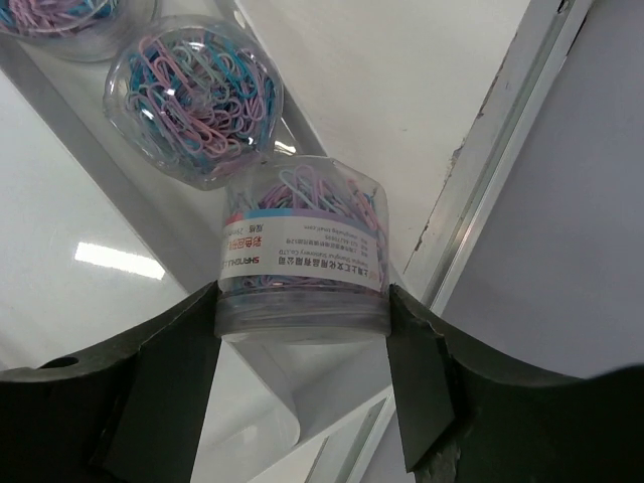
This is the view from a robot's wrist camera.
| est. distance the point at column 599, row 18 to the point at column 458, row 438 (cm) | 27.1 |
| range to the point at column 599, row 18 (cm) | 23.1 |
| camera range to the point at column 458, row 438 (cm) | 7.1 |
